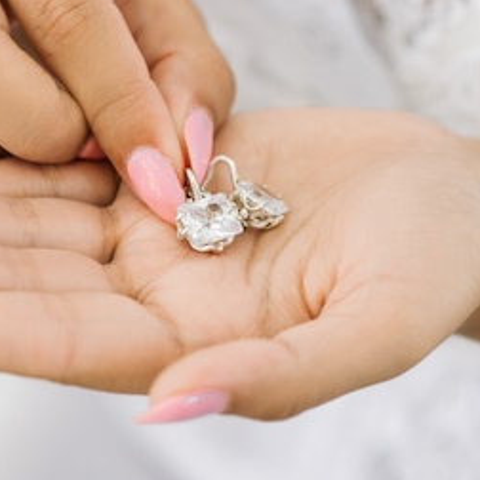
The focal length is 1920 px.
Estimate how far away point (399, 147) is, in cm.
46.0
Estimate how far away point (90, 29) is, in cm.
46.8
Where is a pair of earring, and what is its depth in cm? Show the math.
Location: (225, 210)
Edge pixels: (178, 220), (282, 200)
Span in pixels = √((282 − 178)² + (220 − 200)²) = 106 px
True span ≈ 2.5 cm
Distance from the camera = focal length × true span / span in pixels = 1920 × 2.5 / 106 = 45.3 cm
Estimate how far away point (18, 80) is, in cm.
46.1
